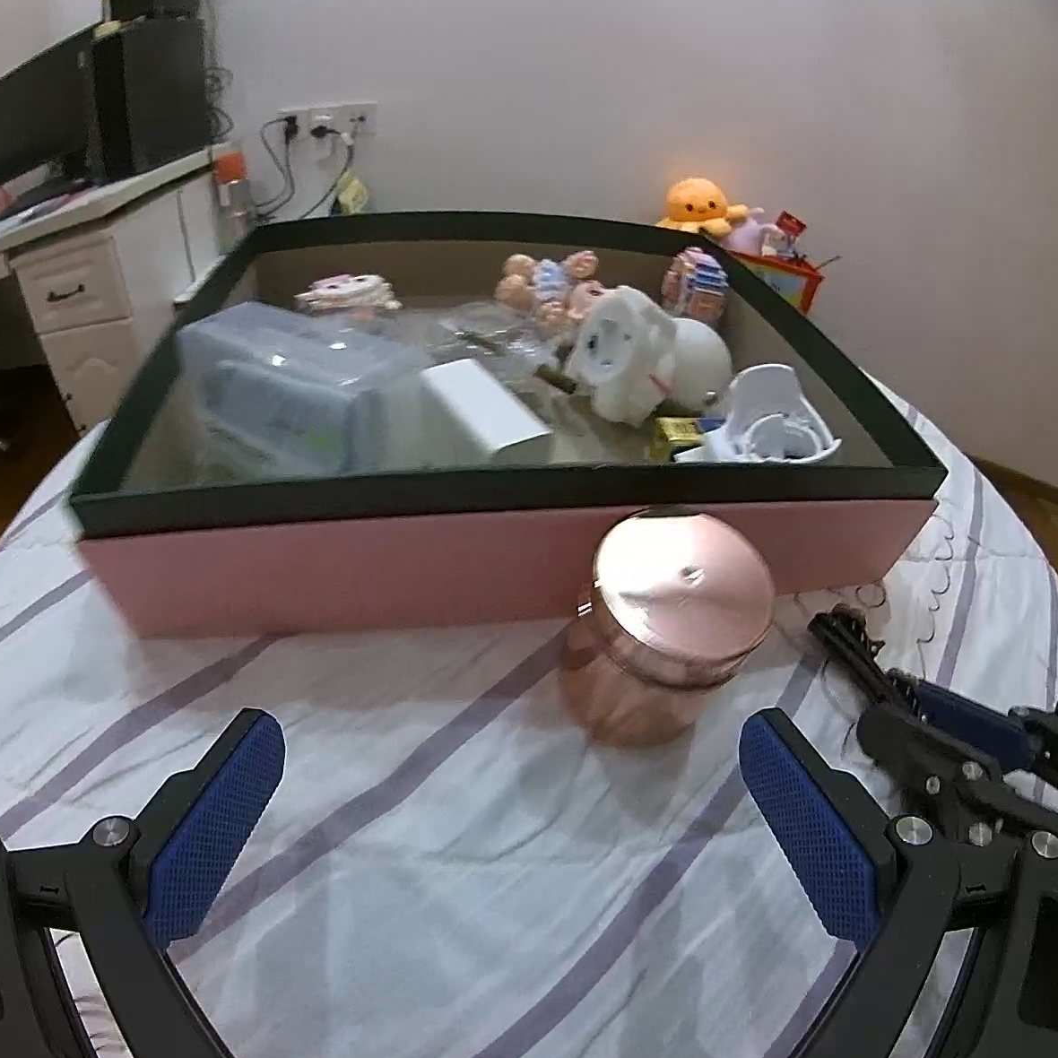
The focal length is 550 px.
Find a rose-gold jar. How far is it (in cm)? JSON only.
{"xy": [677, 605], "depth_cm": 11.7}
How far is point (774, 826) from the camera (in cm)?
8.7
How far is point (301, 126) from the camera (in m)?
0.951
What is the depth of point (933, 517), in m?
0.217
